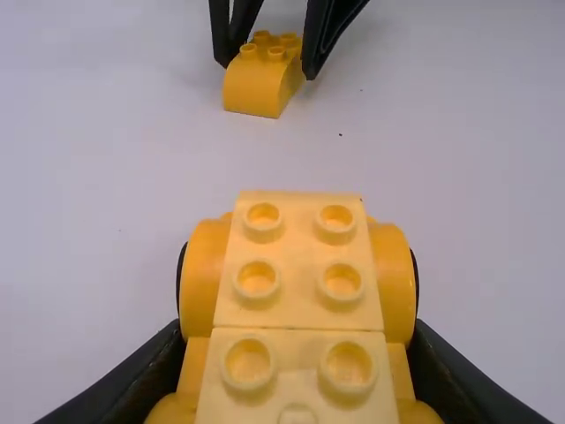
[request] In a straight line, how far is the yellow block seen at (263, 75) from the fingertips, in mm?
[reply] ~131 mm
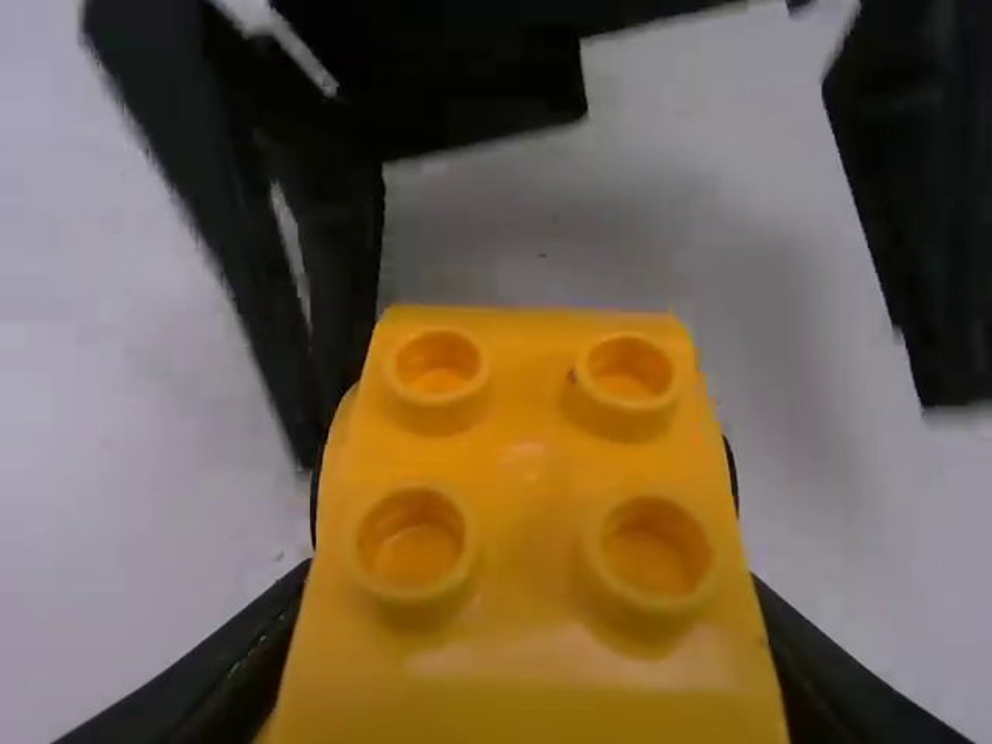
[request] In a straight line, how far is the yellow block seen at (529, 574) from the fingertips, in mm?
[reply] ~37 mm
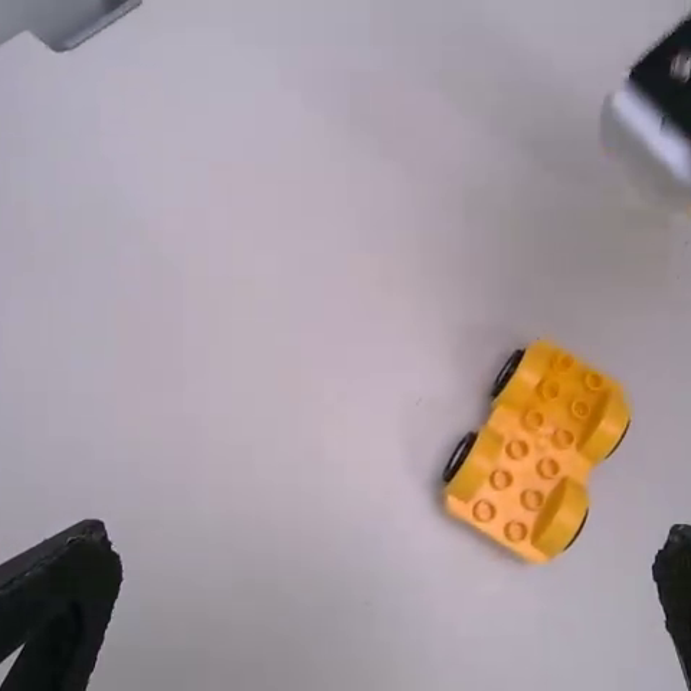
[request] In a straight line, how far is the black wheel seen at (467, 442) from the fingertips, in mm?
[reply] ~169 mm
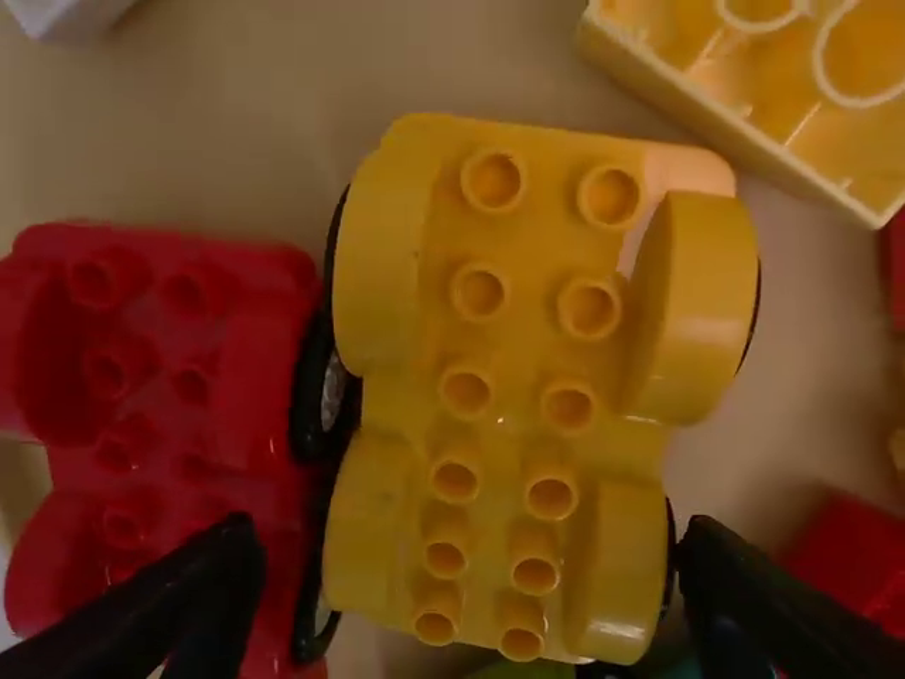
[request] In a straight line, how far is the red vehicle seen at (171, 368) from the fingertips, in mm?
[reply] ~57 mm
